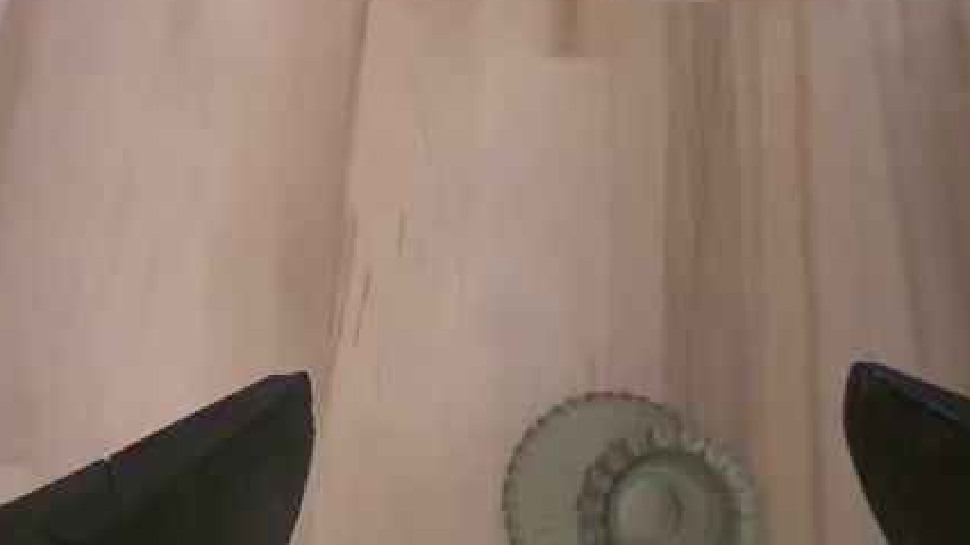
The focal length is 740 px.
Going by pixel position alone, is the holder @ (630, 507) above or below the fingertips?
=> Below.
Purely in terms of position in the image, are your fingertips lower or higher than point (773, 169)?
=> Lower.
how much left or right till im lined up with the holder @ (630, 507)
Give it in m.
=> 0.013 to the right
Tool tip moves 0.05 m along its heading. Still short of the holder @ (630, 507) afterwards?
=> No.
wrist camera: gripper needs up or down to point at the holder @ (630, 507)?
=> down
